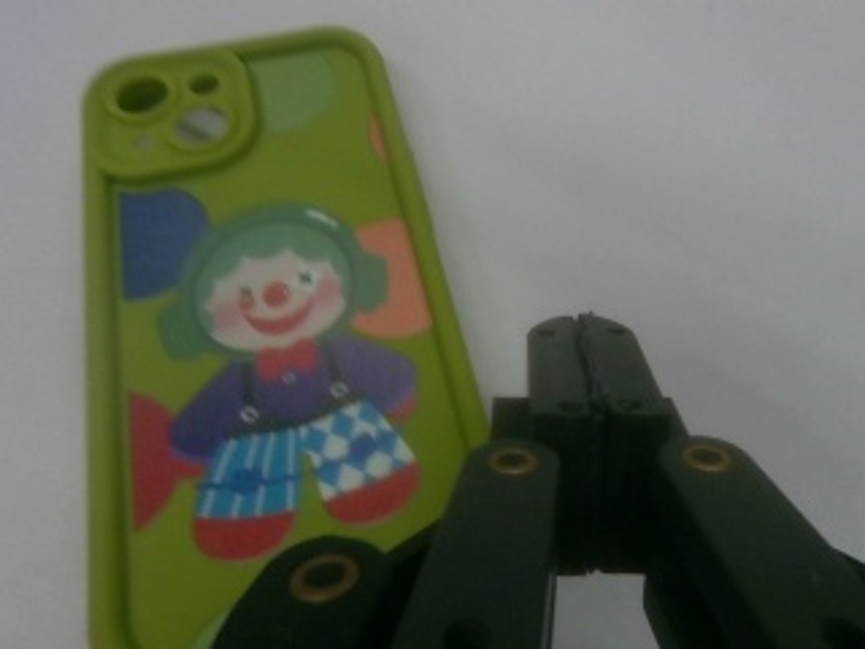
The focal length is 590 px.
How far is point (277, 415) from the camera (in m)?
0.117
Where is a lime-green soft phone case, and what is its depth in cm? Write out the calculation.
Position in the image: (287, 412)
Opposite edges: (90, 341), (460, 336)
Span in pixels = √((460 − 90)² + (341 − 336)²) = 370 px
Real span ≈ 7.7 cm
Distance from the camera = focal length × real span / span in pixels = 590 × 7.7 / 370 = 12.3 cm
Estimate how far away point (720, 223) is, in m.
0.154
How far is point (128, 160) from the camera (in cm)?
14.0
